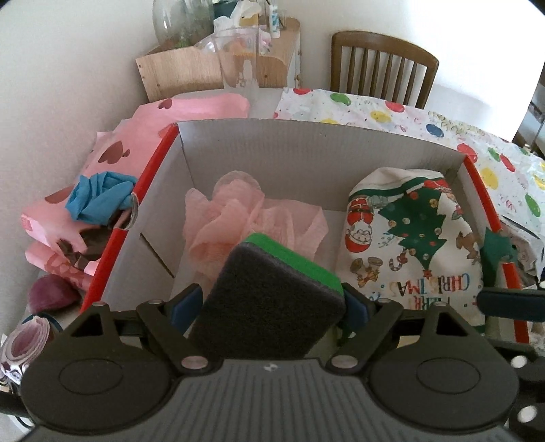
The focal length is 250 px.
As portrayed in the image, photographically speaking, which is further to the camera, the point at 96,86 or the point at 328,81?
the point at 328,81

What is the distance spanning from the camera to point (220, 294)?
0.133 meters

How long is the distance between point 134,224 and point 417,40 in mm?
1190

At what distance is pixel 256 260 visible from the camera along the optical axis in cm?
12.7

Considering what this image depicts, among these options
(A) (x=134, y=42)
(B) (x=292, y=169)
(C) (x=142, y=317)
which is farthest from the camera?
(A) (x=134, y=42)

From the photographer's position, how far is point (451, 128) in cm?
38.3

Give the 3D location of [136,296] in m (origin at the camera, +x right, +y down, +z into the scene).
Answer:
(-0.096, 0.049, 0.160)

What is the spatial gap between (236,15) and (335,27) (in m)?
0.549

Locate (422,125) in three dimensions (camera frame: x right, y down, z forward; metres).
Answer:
(0.283, -0.189, 0.386)

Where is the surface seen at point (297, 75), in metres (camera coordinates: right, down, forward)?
(0.092, -0.518, 0.758)

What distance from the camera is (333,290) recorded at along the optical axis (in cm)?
12.4

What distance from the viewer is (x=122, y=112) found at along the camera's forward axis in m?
0.457

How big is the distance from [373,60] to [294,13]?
0.381 meters

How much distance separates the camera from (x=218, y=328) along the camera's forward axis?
5.32 inches

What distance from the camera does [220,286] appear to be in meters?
0.133

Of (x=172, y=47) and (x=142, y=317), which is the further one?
(x=172, y=47)

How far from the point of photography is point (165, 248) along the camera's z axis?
20.6 centimetres

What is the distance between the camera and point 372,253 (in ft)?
0.641

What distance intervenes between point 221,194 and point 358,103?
1.252ft

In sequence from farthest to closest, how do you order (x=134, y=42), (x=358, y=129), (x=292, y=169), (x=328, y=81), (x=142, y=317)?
(x=328, y=81) → (x=134, y=42) → (x=292, y=169) → (x=358, y=129) → (x=142, y=317)

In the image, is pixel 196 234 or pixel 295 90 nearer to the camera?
pixel 196 234

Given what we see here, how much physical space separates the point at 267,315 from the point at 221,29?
44.1 centimetres

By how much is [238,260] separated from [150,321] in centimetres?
5.8
